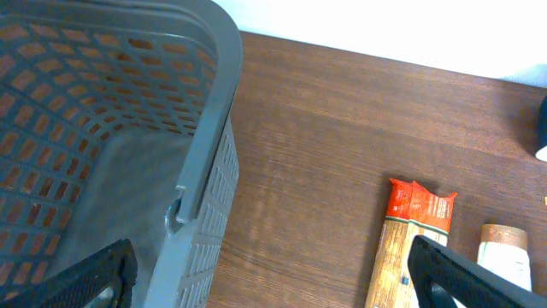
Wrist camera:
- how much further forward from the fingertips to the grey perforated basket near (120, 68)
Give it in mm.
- 252 millimeters.
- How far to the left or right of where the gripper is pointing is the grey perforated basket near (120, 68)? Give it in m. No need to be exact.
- That's 0.17 meters to the left.
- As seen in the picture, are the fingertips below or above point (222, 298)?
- The fingertips appear above point (222, 298) in the picture.
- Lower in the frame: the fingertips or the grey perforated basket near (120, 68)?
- In the frame, the fingertips appear lower than the grey perforated basket near (120, 68).
